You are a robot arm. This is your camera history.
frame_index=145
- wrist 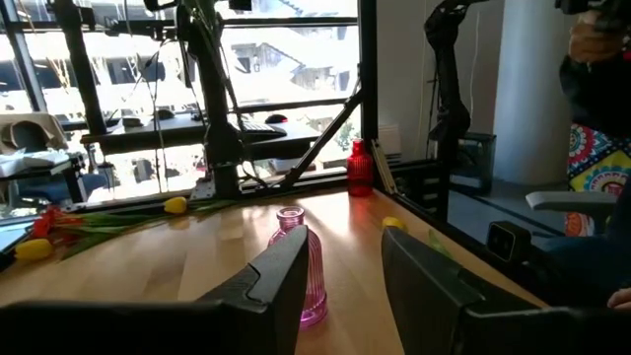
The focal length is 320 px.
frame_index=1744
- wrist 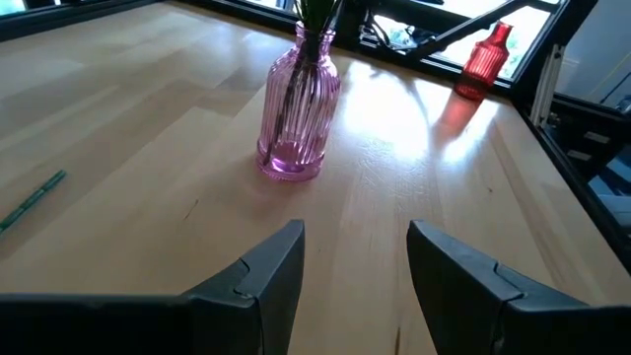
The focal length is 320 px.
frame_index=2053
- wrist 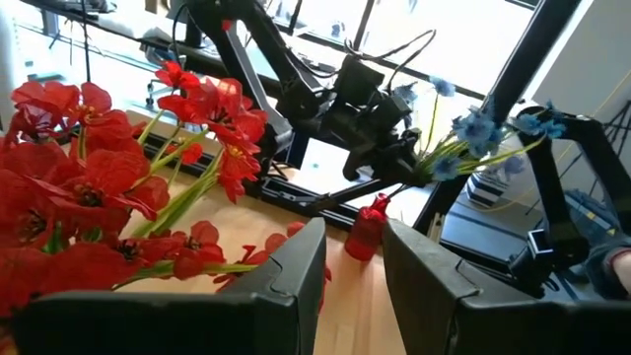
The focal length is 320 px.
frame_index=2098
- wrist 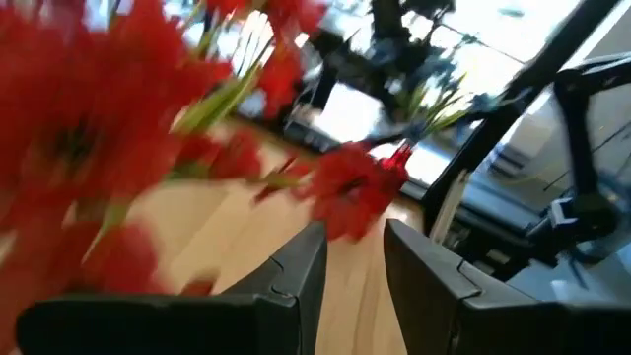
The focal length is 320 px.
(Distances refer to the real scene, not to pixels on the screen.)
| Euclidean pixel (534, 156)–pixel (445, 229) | 103.1 inches |
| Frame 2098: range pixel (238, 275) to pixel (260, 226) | 3.5 inches |
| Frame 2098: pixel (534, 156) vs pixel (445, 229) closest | pixel (445, 229) |
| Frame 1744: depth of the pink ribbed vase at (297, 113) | 10.5 inches |
